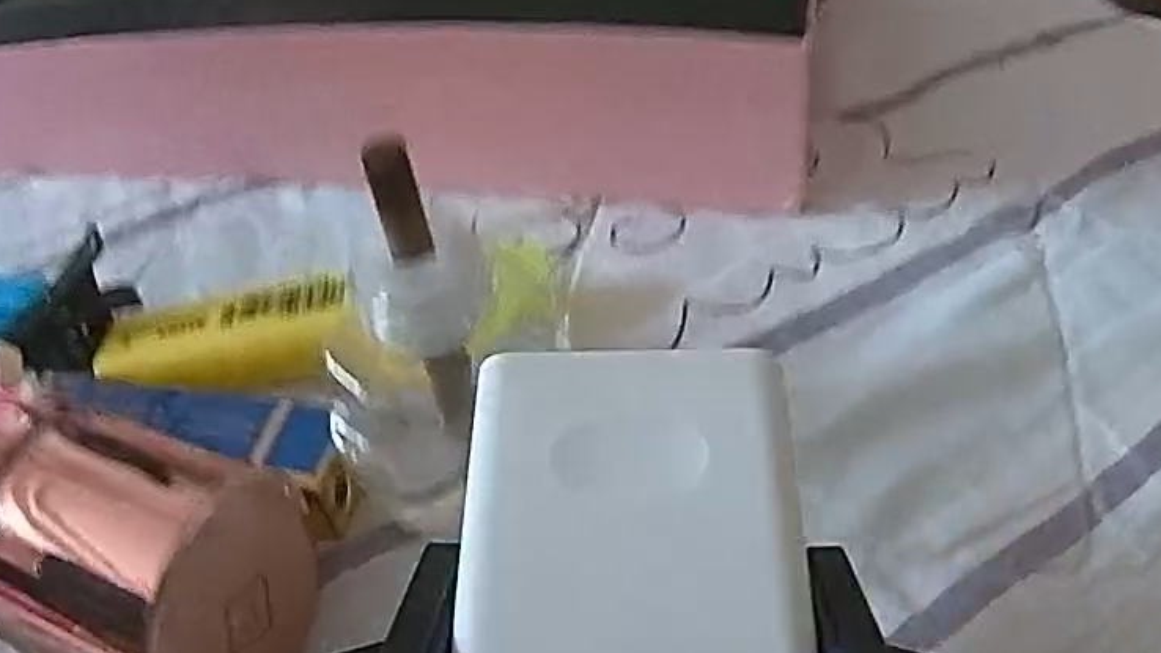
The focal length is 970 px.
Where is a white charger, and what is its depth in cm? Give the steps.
Location: (633, 590)
Edges: (454, 624), (814, 620)
Span in the image = √((814 − 454)² + (624 − 620)²) = 360 px
Physical span ≈ 3.8 cm
Depth = focal length × physical span / span in the image = 970 × 3.8 / 360 = 10.2 cm
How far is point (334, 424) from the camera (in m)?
0.162
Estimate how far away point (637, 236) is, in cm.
22.5
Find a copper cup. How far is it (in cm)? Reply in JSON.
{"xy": [153, 570], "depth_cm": 12.0}
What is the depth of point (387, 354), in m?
0.152
